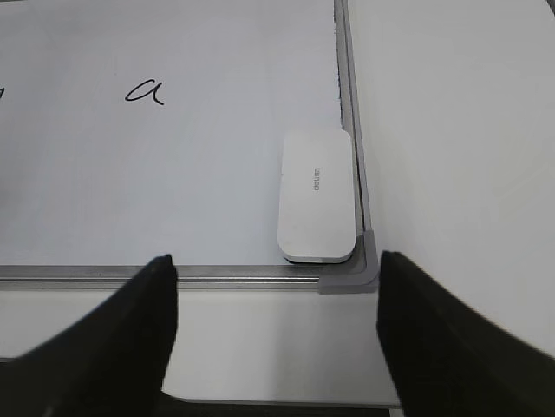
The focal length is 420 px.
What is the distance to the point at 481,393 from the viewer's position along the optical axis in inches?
2.49

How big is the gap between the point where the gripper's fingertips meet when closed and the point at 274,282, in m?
0.220

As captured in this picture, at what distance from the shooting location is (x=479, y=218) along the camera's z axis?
14.21 inches

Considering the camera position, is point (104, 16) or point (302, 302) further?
point (104, 16)

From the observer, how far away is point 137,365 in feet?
0.299

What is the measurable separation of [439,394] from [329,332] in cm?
24.8

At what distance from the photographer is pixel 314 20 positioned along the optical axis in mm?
533

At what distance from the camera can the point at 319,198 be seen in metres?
0.342

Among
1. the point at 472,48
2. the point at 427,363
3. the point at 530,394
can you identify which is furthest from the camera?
the point at 472,48

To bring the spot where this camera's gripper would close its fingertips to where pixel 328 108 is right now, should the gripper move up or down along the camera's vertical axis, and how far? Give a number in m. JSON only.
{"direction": "up", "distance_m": 0.113}

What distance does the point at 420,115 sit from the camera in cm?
43.3

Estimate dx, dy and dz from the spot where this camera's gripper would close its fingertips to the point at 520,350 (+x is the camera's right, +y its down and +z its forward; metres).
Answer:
(0.042, 0.001, -0.048)

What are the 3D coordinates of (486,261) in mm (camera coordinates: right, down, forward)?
(163, 54, 339)

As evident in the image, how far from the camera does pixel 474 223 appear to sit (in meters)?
0.358

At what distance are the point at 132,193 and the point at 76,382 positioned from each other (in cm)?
35.6

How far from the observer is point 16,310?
0.349 metres

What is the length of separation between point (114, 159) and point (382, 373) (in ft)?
1.032

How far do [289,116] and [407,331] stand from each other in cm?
36.3

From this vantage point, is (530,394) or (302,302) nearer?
(530,394)

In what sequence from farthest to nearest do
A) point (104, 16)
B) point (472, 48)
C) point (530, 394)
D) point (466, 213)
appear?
point (104, 16), point (472, 48), point (466, 213), point (530, 394)

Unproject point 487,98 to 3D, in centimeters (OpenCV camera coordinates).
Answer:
(21.3, -9.6, 43.8)

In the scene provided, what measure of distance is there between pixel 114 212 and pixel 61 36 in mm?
305

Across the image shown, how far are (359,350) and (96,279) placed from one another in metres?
0.217

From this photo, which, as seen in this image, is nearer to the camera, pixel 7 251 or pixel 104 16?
pixel 7 251

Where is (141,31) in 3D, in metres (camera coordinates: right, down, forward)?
(-0.177, -0.206, 0.549)

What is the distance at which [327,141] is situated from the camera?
14.93 inches

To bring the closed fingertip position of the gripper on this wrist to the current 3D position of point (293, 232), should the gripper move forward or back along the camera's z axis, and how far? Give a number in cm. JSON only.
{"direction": "forward", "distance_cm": 20.7}
